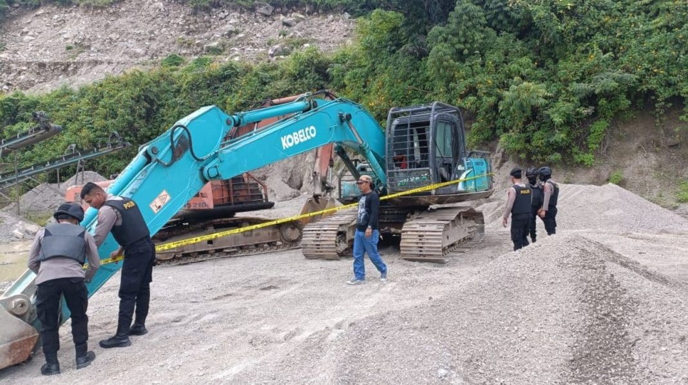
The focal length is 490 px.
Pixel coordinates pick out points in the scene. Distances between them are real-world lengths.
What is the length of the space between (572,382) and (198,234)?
27.2 ft

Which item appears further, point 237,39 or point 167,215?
point 237,39

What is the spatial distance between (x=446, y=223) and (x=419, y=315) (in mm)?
3655

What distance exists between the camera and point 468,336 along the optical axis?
404cm

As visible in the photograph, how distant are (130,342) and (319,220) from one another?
571 centimetres

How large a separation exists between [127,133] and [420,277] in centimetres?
2317

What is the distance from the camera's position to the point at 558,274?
4.86 metres

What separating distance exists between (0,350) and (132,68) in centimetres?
3289

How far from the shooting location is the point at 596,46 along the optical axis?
600 inches

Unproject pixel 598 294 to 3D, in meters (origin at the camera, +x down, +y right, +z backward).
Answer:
(0.92, 2.29, -4.39)

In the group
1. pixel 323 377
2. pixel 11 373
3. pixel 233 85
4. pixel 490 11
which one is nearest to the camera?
pixel 323 377

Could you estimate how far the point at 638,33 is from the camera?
50.1 ft

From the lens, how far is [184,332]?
493 centimetres

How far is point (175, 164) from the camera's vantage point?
5.38 metres

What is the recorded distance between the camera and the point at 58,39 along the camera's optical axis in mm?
36375

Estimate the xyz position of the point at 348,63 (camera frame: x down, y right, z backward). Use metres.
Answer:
(-5.94, 0.19, -22.50)

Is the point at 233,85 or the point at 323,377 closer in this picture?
the point at 323,377

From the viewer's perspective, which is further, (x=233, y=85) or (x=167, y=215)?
(x=233, y=85)

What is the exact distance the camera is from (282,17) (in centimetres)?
3534

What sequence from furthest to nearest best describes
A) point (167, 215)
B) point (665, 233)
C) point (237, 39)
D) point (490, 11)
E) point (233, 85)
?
point (237, 39) → point (233, 85) → point (490, 11) → point (665, 233) → point (167, 215)

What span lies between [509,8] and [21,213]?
64.0 feet

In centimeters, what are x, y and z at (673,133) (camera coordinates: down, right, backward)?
(-178, 990, -1465)

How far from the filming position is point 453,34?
16.5 m
